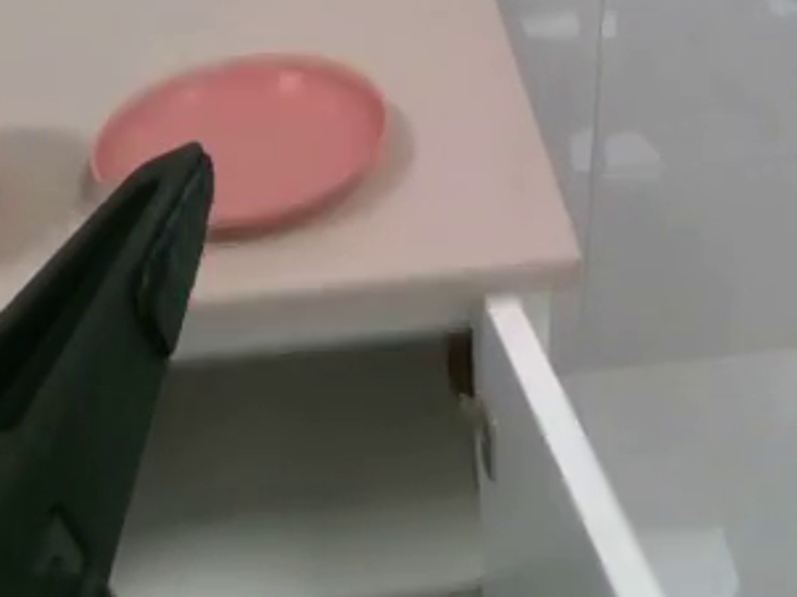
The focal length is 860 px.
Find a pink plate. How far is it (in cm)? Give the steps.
Pixel: (283, 112)
Endpoints: (96, 145), (378, 145)
Size in pixels = 378 - 96 = 282 px
True size ≈ 15.8 cm
Depth = focal length · true size / size in pixels = 860 · 15.8 / 282 = 48.2 cm
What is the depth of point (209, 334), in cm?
44.1
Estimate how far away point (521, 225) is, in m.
0.452
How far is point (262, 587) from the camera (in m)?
0.654
